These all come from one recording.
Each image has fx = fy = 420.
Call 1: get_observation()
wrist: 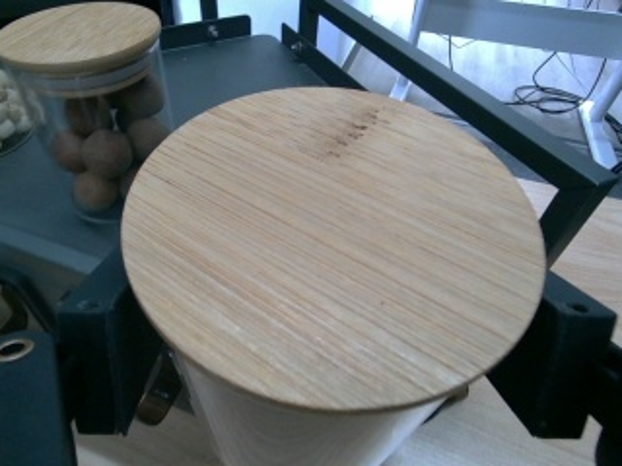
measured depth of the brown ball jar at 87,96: 15.2 cm
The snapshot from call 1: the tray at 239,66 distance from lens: 31.9 cm
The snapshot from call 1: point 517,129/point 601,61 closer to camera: point 517,129
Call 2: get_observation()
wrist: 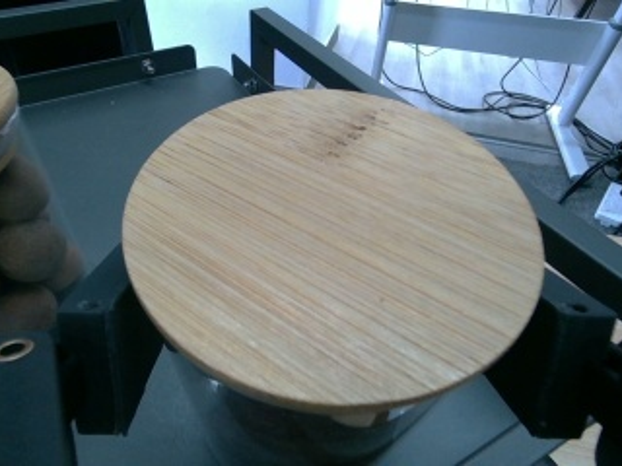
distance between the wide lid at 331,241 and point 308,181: 1.2 cm
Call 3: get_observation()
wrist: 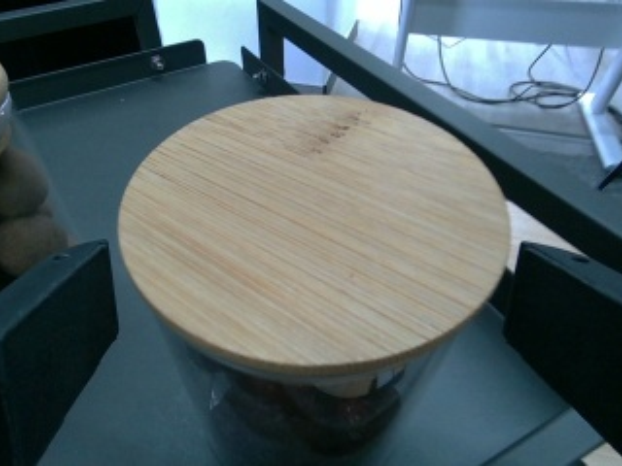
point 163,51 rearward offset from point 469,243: 20.5 cm
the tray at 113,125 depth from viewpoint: 23.5 cm
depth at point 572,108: 180.2 cm
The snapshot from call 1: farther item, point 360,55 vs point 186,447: point 360,55
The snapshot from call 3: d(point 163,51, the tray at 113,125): 6.9 cm
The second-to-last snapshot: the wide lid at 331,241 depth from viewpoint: 5.7 cm
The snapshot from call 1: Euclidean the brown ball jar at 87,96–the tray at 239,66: 18.5 cm
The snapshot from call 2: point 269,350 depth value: 4.6 cm
